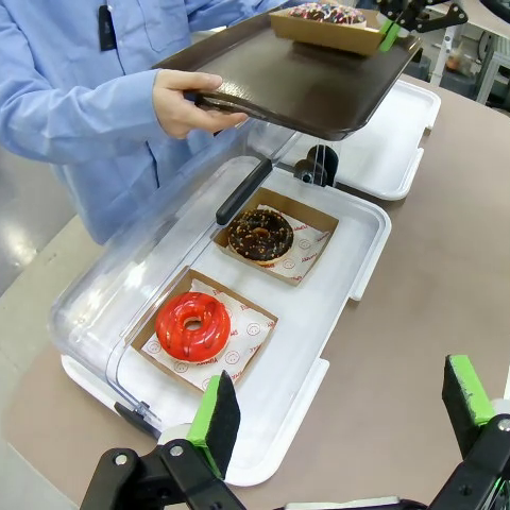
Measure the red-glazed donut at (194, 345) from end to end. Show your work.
Actual size ≈ 8.9 cm
Edges: (156, 327), (230, 327)
Apparent size = 230 − 156 = 74 px
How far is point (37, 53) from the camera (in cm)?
39.7
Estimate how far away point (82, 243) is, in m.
1.531
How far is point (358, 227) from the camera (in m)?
0.601
